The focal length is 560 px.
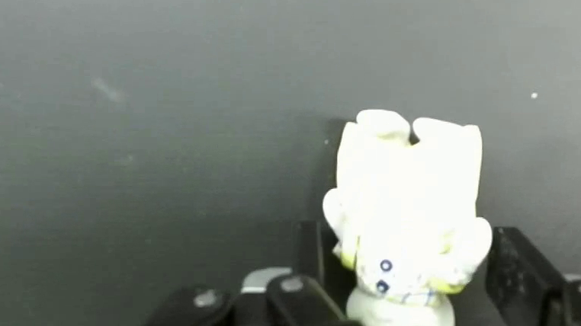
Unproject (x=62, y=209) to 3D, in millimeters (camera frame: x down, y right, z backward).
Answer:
(15, -72, -178)

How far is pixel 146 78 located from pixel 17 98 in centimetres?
3.9

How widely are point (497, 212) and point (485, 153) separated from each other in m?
0.020

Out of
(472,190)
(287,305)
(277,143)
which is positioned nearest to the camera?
(287,305)

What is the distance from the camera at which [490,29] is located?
0.554 feet

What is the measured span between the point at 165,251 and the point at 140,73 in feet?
0.186

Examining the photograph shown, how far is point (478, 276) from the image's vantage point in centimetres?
18.5

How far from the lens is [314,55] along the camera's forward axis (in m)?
0.169

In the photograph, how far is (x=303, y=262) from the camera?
139mm

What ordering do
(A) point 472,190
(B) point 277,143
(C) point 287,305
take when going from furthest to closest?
(B) point 277,143 > (A) point 472,190 > (C) point 287,305

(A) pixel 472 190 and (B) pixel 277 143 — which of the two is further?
(B) pixel 277 143

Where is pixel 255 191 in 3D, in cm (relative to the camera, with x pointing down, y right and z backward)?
(0.9, -1.1, -17.7)

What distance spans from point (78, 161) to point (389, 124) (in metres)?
0.095

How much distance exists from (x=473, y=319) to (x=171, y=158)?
115 millimetres

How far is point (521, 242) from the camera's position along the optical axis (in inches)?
5.88

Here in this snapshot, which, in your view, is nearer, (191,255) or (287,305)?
(287,305)

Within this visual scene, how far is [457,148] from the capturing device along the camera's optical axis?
15.1 cm

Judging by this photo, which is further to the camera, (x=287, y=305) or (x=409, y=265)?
(x=409, y=265)

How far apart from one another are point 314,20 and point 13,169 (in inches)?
4.04

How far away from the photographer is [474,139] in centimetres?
15.3

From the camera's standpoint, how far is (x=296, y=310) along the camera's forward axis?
4.43 inches

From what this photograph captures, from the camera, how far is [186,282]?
0.183 metres

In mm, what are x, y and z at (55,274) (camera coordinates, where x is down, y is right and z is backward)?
(36, -76, -182)
